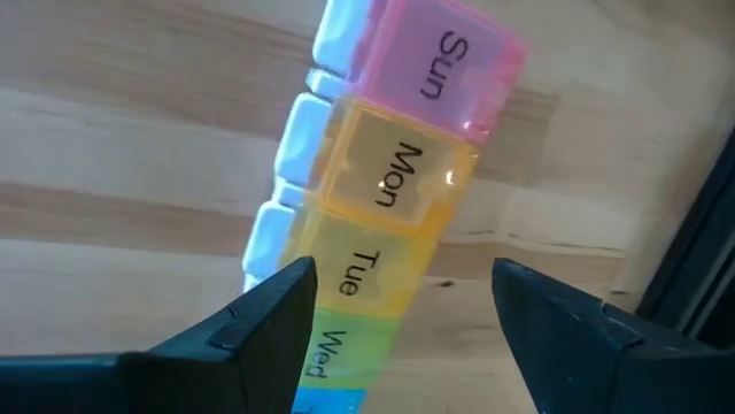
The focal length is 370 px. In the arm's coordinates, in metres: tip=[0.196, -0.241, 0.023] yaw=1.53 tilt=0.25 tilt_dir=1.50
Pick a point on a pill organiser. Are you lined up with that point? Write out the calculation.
Pill organiser: at (385, 196)
Spot straight below the gripper: (406, 266)
Offset right in the picture ≈ -0.007 m
Offset up in the picture ≈ 0.023 m
Picture right, in the arm's axes = (cos(yaw), sin(yaw)) = (cos(1.53), sin(1.53)) = (0.041, 0.999)
Picture up, in the arm's axes = (-sin(yaw), cos(yaw)) = (-0.999, 0.041)
Move = offset right × picture right + offset up × picture up = -0.007 × (0.041, 0.999) + 0.023 × (-0.999, 0.041) = (-0.023, -0.006) m
Target = tip + move = (0.196, -0.241) + (-0.023, -0.006) = (0.173, -0.247) m
Length of the move = √((-0.023)² + (-0.006)²) = 0.024 m
Lined up (within 0.02 m)? 0.024 ≥ 0.02, so no
